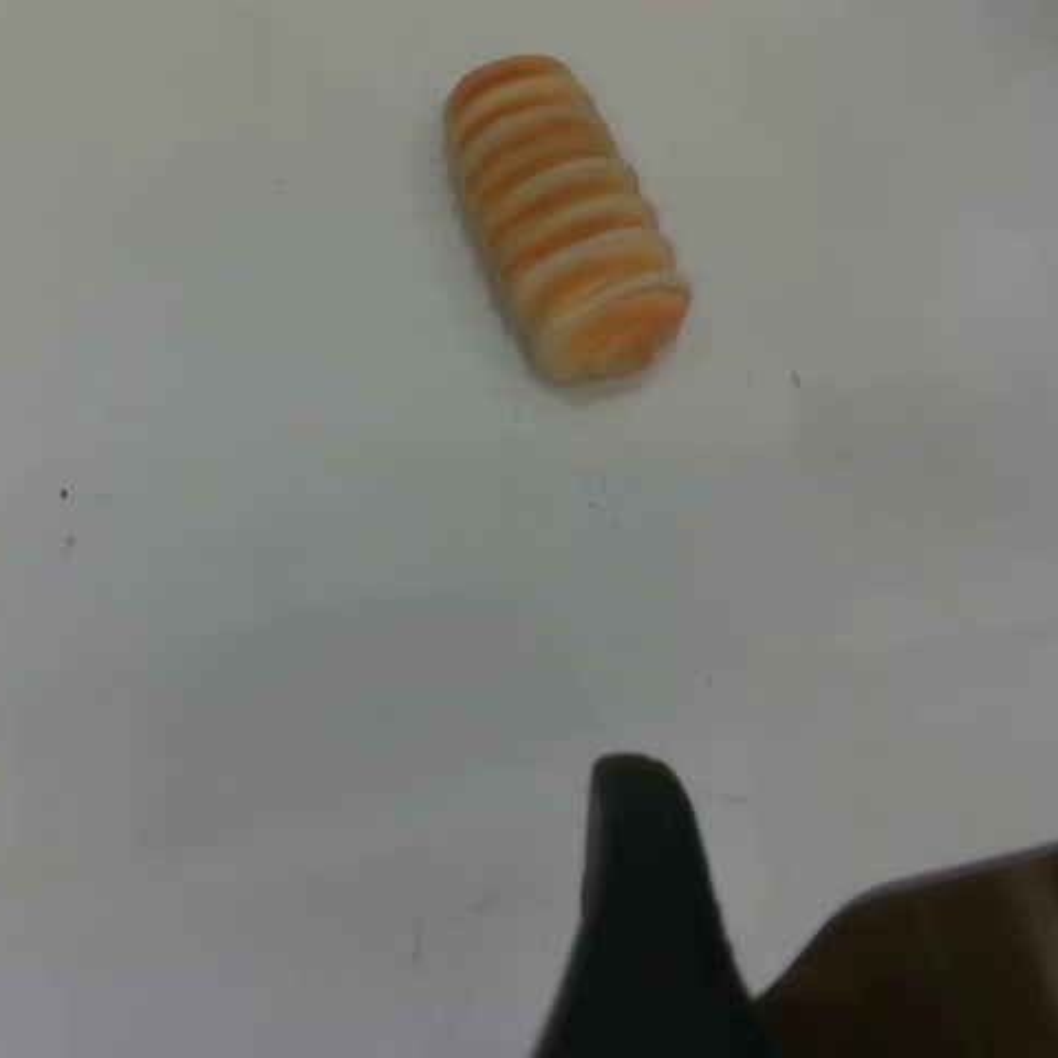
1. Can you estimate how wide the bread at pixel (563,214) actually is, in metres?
About 0.065 m
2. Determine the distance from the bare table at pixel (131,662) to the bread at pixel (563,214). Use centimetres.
About 22.2 cm
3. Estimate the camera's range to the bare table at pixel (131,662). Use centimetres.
About 46.4 cm
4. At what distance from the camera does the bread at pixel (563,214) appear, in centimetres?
About 49.1 cm
